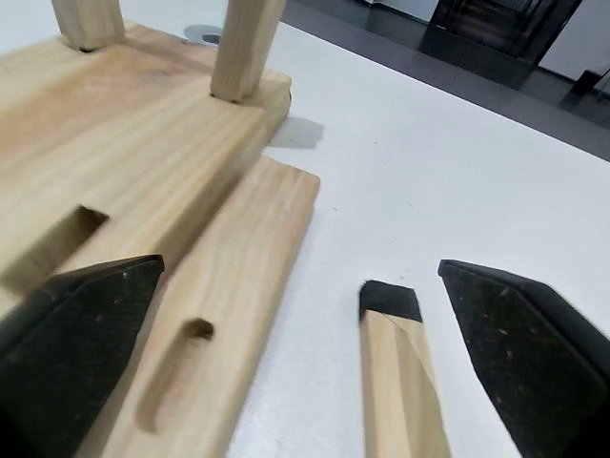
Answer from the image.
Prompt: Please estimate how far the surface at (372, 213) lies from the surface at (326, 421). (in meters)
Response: 0.113 meters

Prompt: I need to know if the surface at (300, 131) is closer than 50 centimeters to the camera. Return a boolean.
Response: true

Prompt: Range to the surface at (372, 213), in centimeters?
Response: 17.2 centimeters

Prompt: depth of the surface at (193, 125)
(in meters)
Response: 0.152 meters

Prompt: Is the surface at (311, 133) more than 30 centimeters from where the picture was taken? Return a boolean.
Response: false

